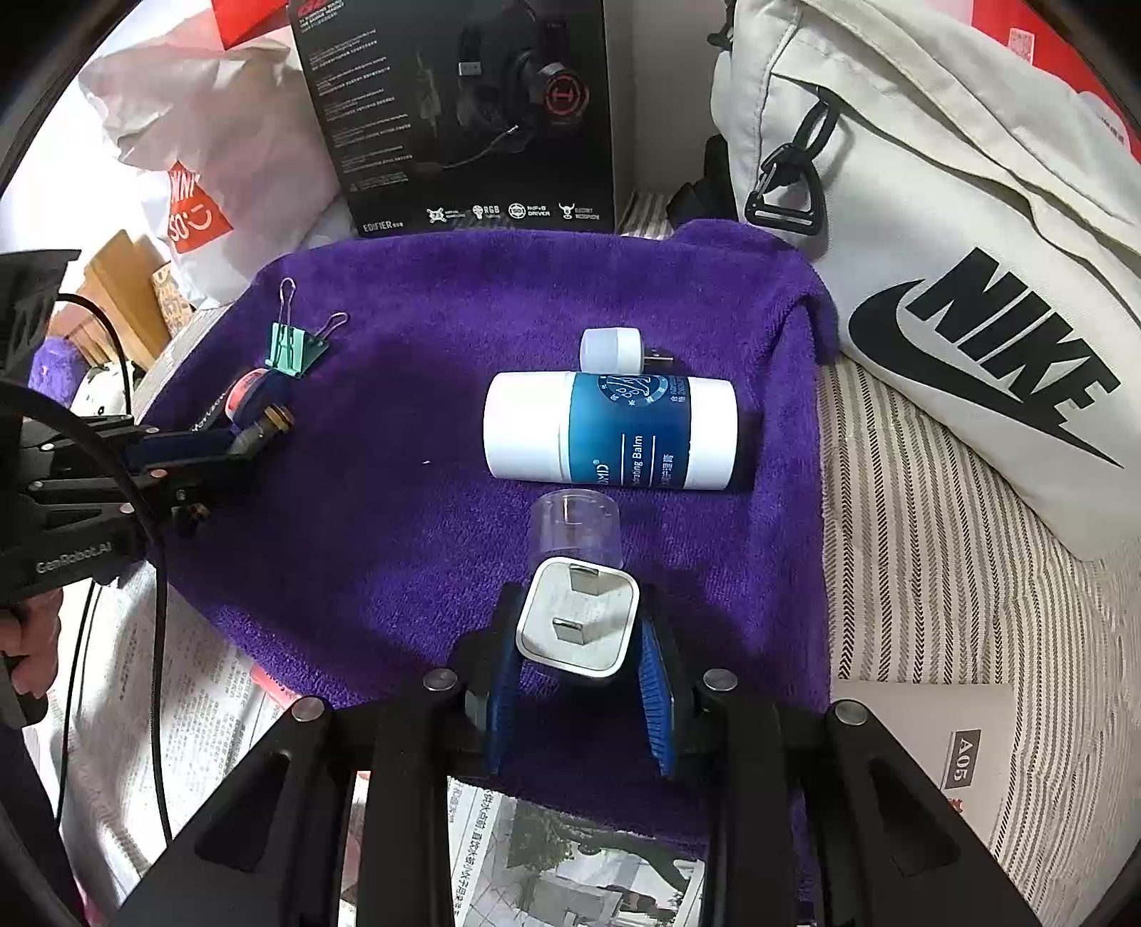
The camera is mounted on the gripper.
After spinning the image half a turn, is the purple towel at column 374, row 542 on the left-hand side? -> No
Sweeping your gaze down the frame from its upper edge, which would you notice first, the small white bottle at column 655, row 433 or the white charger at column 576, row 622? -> The small white bottle
